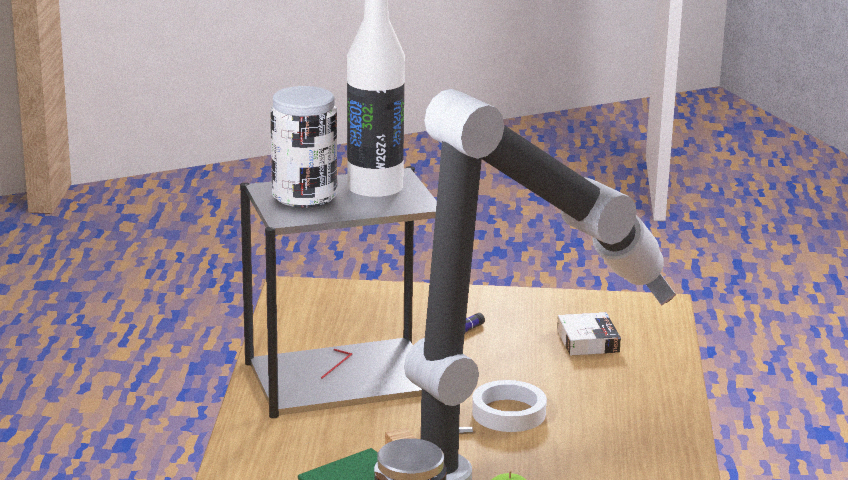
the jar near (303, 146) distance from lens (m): 2.31
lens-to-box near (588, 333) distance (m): 2.58
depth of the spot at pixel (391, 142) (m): 2.37
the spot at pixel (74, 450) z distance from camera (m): 3.71
